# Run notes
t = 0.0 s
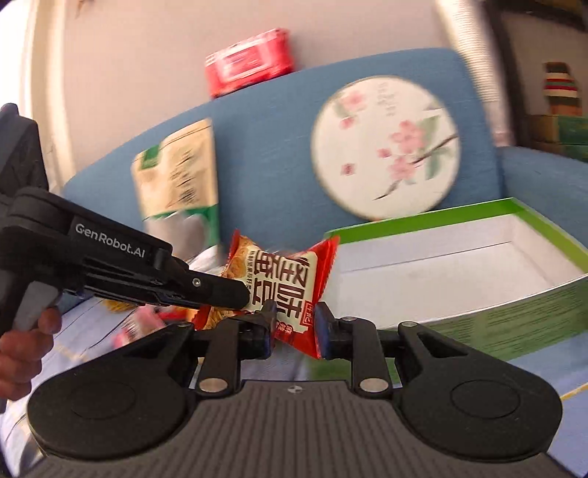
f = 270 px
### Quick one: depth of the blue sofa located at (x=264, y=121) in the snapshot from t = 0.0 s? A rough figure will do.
0.41 metres

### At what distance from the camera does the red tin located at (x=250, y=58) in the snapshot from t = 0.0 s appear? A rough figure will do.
0.41 metres

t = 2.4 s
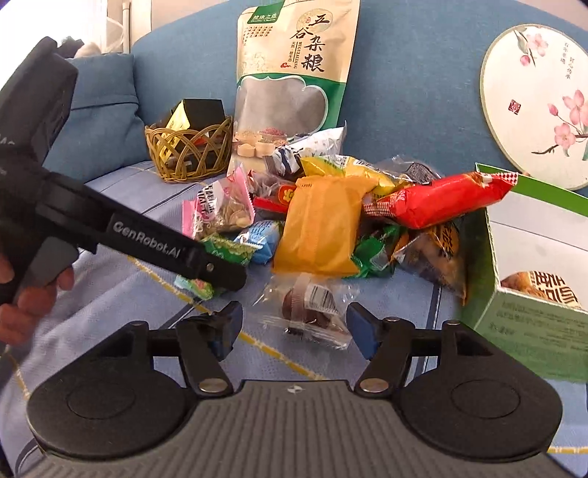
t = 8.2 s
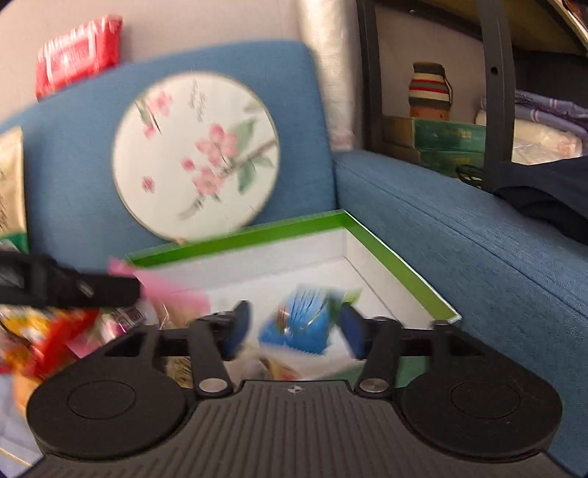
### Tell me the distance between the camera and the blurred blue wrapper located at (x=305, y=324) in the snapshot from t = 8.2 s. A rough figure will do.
0.13 metres

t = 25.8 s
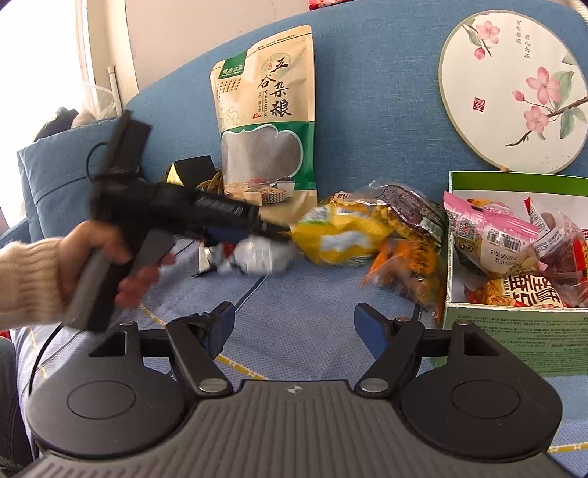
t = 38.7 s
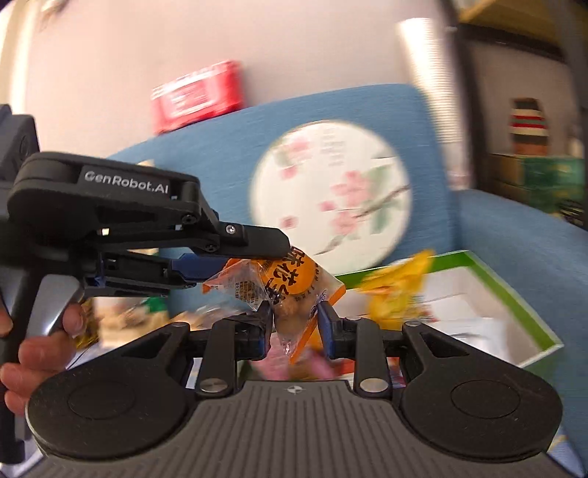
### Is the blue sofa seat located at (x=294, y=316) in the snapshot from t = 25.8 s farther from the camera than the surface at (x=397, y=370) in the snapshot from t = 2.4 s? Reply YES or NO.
YES

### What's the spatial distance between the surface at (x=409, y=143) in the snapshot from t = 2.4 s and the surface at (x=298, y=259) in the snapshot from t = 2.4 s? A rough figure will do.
0.21 metres

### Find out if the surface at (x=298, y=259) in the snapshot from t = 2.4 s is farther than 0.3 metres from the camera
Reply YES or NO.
NO

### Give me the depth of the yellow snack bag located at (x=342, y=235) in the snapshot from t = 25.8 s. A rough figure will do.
0.25 metres

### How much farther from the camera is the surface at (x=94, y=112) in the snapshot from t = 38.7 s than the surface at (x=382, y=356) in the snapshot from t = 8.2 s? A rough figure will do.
0.40 metres

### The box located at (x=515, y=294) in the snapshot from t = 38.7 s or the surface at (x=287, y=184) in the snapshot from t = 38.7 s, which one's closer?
the box located at (x=515, y=294) in the snapshot from t = 38.7 s

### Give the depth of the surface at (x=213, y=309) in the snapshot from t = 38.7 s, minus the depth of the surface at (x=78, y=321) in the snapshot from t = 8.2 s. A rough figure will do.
0.18 metres

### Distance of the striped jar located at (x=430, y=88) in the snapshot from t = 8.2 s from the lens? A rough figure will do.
0.36 metres

